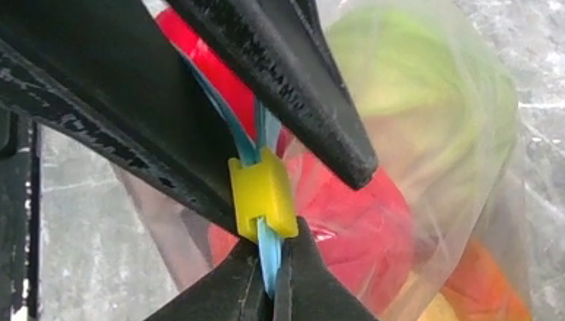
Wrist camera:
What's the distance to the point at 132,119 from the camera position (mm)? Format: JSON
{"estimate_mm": 98}
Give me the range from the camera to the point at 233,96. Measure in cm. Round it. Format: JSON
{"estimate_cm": 12}
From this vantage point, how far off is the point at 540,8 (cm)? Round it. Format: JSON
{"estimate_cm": 38}
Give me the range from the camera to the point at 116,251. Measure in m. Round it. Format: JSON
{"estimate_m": 0.38}
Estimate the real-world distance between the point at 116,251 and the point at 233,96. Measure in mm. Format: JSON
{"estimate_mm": 284}
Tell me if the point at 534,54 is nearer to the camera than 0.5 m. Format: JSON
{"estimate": true}
